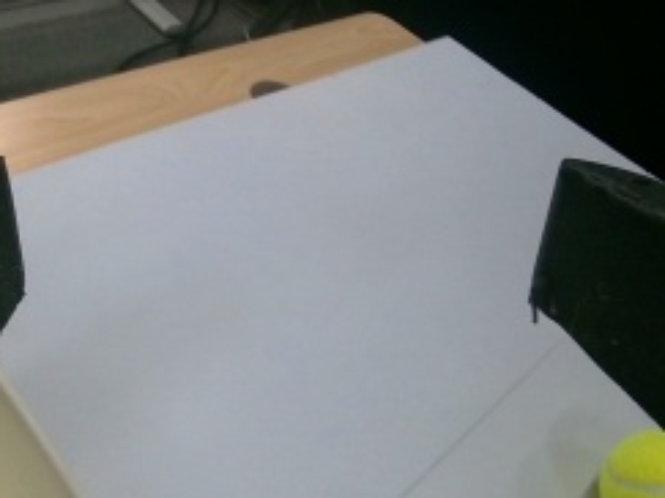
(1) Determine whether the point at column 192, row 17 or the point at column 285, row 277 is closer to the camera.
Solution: point at column 285, row 277
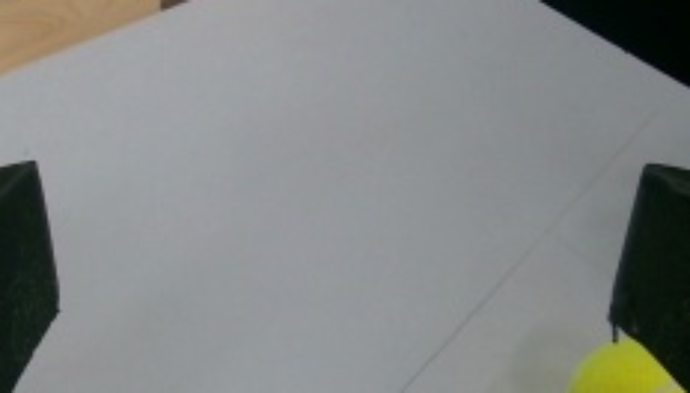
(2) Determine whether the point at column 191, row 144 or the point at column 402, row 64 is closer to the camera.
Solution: point at column 191, row 144
